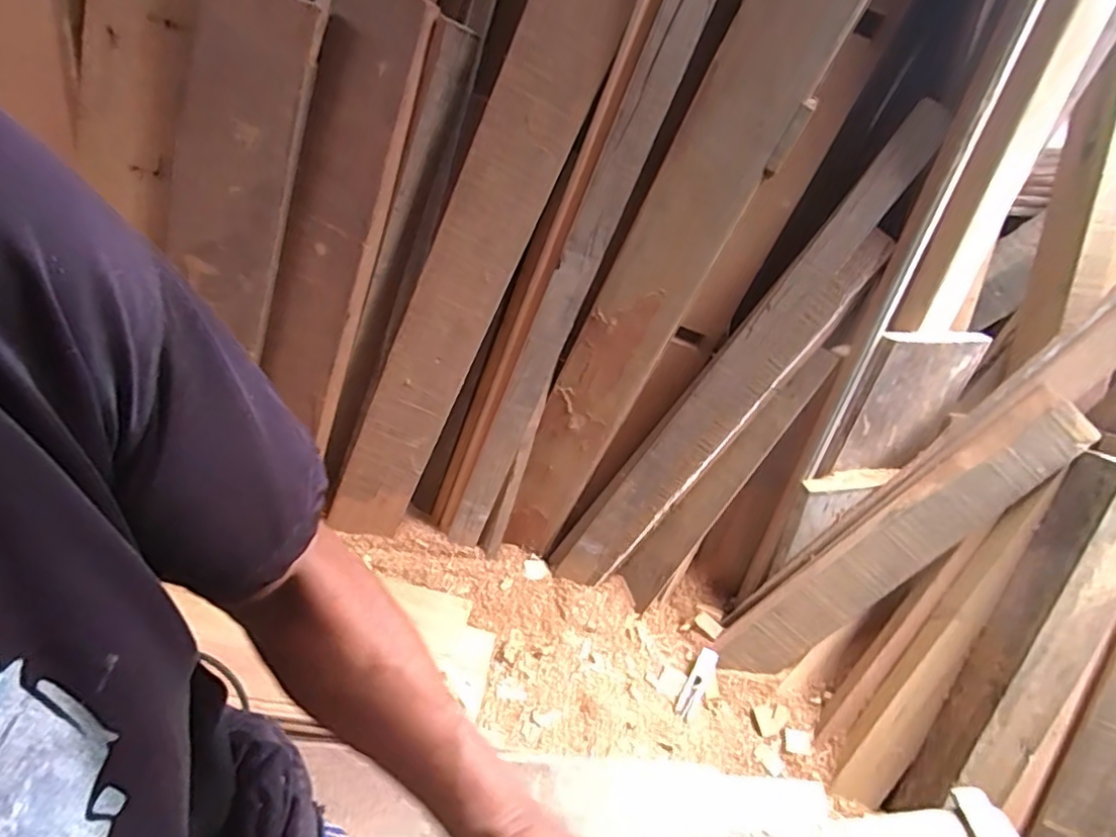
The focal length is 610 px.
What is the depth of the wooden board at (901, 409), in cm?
95.5
